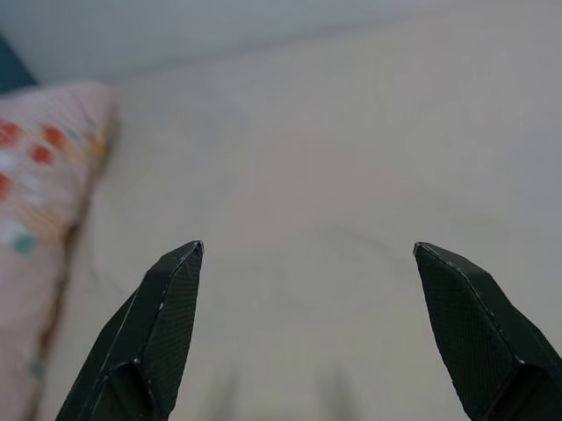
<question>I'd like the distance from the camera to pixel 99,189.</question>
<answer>Roughly 54.1 centimetres.</answer>
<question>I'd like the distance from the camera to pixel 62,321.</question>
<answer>Roughly 37.2 centimetres.</answer>
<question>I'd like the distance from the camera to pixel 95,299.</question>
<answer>Roughly 38.6 centimetres.</answer>
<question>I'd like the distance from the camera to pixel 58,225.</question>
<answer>Roughly 42.9 centimetres.</answer>
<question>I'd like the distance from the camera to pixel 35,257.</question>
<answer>Roughly 37.9 centimetres.</answer>
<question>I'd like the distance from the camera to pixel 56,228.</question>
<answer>Roughly 42.4 centimetres.</answer>
